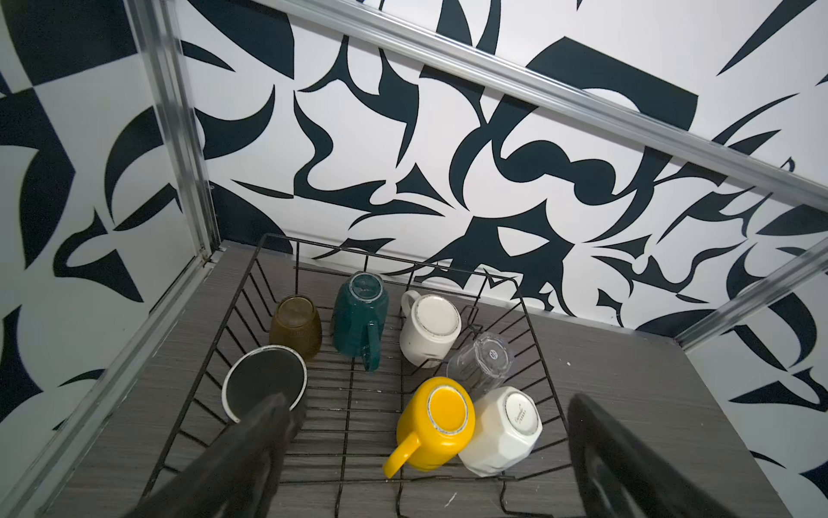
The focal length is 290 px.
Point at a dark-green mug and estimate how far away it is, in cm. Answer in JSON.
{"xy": [360, 308], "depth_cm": 38.8}
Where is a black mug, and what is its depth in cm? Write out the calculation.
Pixel: (271, 371)
Edges: (226, 374), (304, 396)
Apparent size = √((304 - 226)² + (396 - 374)²) = 81 px
Physical size ≈ 8.3 cm
Depth = focal length × physical size / apparent size = 290 × 8.3 / 81 = 29.7 cm
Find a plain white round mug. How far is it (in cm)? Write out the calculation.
Pixel: (432, 326)
Edges: (402, 328), (460, 330)
Apparent size = √((460 - 402)² + (330 - 328)²) = 58 px
Physical size ≈ 9.0 cm
Depth = focal length × physical size / apparent size = 290 × 9.0 / 58 = 45.0 cm
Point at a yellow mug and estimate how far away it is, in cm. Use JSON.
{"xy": [435, 427], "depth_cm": 31.9}
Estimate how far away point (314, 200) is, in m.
0.534
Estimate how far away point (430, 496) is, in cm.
37.9
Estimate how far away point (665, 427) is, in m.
0.584
